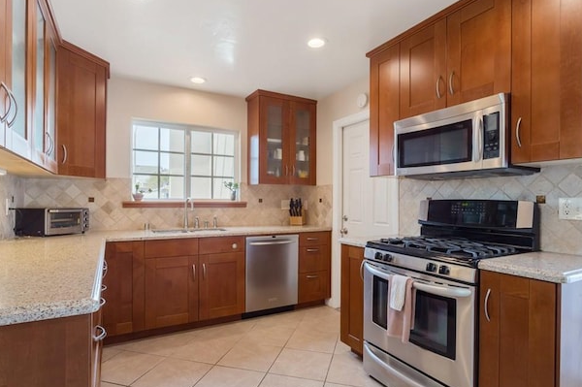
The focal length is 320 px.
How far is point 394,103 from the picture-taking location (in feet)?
8.07

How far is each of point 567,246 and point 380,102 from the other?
60.2 inches

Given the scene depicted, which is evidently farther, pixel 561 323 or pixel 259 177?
pixel 259 177

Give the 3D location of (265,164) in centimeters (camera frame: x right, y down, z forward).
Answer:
(-30, -34, 378)

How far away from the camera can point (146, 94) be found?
3.43 metres

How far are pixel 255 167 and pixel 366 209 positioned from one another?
138 cm

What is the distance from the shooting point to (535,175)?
193 centimetres

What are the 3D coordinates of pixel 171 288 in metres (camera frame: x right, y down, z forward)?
(-1.09, 0.87, 2.91)

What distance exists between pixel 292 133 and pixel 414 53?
1863 millimetres

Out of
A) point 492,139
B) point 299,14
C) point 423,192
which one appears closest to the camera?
point 492,139

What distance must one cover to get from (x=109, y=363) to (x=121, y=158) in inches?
75.7

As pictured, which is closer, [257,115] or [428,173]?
[428,173]

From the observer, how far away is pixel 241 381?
216 cm

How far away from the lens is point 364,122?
132 inches

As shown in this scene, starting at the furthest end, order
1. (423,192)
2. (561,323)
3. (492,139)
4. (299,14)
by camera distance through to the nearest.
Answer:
(423,192), (299,14), (492,139), (561,323)

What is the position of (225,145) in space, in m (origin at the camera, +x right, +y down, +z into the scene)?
(-0.81, -0.60, 3.97)

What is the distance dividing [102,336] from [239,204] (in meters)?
2.61

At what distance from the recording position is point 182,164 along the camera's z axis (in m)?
3.72

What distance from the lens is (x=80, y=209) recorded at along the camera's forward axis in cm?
283

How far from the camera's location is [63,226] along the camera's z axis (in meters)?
2.67

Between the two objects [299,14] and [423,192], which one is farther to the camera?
[423,192]

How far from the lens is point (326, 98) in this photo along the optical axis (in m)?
3.92

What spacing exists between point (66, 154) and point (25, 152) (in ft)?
4.16
